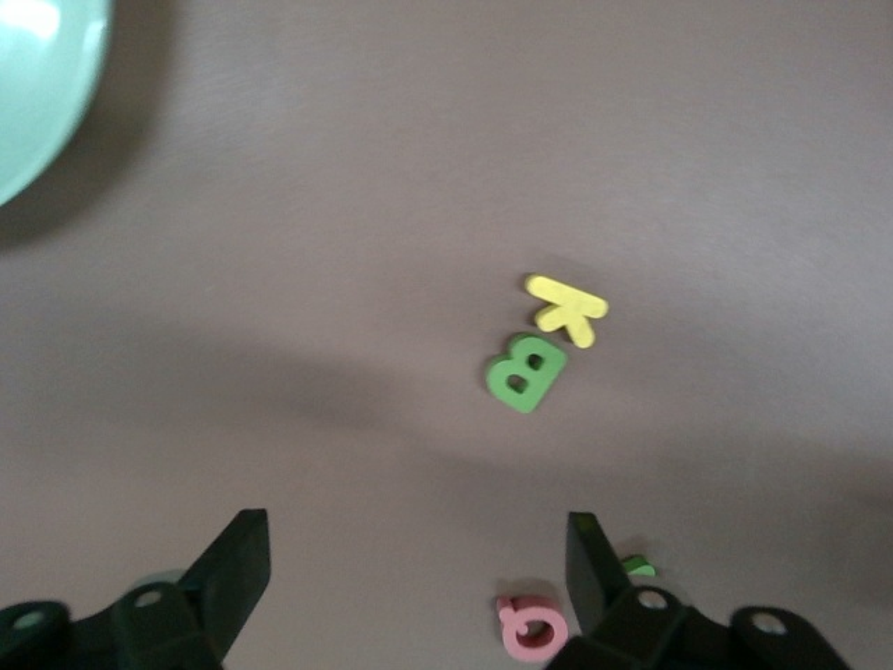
Q: Is the small green letter at (522, 376) small enough across to fit a 0.047 metres opening? Answer yes or no.
A: yes
